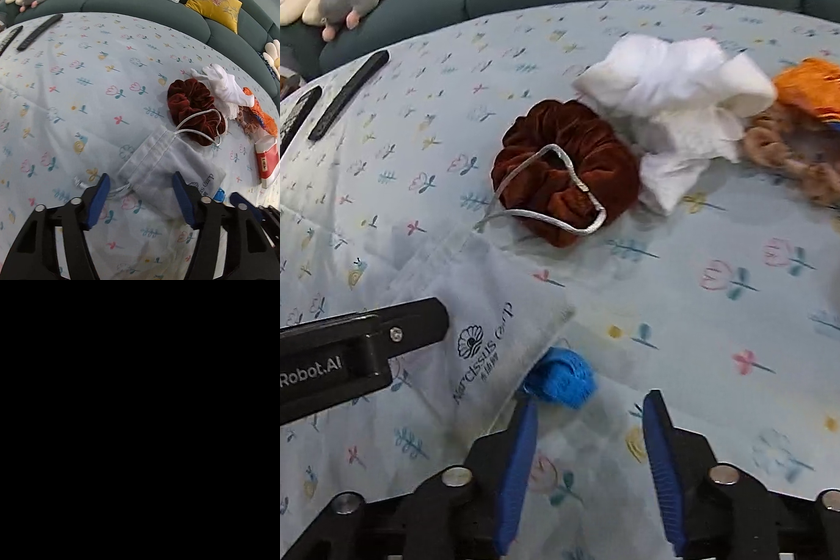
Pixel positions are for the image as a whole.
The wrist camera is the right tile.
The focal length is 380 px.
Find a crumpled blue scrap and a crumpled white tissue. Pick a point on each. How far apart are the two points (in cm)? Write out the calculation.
Crumpled blue scrap: at (563, 374), depth ≈ 13.4 cm
Crumpled white tissue: at (681, 97), depth ≈ 14.9 cm
Difference in the image plane ≈ 13.0 cm
Depth difference = 14.9 − 13.4 = 1.5 cm
Distance = √(difference in the image plane² + depth difference²) = √(13.0² + 1.5²) = 13.1 cm
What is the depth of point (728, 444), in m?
0.129
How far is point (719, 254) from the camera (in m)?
0.160
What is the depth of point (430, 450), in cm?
15.3
